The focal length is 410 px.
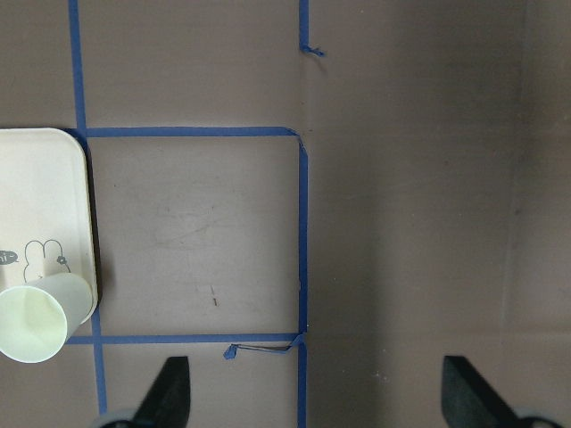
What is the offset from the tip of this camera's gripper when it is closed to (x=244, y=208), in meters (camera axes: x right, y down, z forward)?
(-0.061, -0.066, 0.302)

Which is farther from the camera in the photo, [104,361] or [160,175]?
[104,361]

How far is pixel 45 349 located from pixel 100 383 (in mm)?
102

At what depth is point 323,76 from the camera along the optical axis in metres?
0.442

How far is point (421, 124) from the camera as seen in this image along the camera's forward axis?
0.452 m

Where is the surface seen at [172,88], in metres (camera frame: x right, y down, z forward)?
(-0.123, -0.135, 0.441)

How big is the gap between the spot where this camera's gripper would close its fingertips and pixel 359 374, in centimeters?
36.7

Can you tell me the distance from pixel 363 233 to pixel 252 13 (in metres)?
0.264

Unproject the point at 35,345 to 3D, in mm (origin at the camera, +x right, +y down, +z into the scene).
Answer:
(-256, 132, 418)

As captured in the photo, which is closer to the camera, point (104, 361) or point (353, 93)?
point (353, 93)

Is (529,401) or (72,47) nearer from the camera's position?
(72,47)

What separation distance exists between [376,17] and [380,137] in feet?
0.409

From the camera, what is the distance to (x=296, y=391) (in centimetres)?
49.6

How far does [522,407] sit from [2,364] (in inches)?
24.75

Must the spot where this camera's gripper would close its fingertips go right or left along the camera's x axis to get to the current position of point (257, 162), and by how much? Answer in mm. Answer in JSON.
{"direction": "left", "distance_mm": 46}

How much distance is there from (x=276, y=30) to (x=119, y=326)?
14.73 inches

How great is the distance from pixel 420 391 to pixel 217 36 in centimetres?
47.0

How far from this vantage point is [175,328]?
0.482m

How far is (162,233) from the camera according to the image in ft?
1.523

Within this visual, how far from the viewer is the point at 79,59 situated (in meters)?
0.434

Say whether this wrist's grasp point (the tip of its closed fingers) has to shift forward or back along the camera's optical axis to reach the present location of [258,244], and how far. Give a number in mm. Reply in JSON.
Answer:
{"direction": "forward", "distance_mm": 308}

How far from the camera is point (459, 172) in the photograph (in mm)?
461

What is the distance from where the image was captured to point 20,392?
1.611 feet

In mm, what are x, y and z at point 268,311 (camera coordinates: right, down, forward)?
(-23, 111, 481)

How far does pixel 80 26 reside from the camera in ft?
1.409
